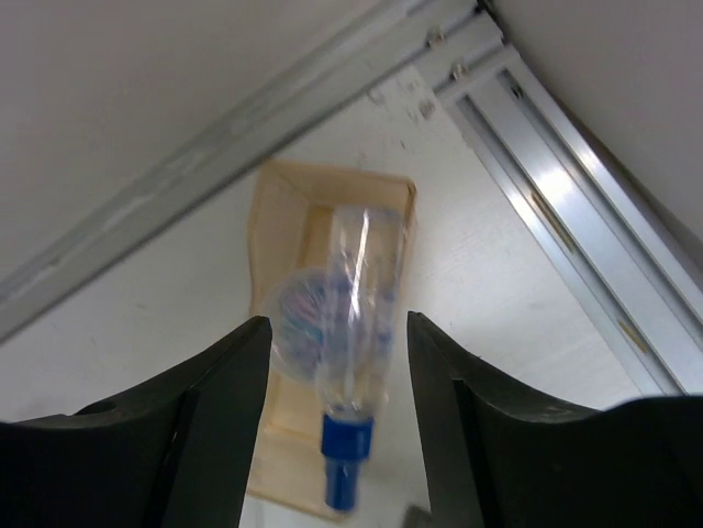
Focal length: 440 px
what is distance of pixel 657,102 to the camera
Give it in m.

about 0.222 meters

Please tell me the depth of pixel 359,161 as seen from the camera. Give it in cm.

about 27.9 centimeters

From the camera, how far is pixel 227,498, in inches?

about 3.8 inches

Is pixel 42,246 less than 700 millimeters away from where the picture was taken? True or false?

true

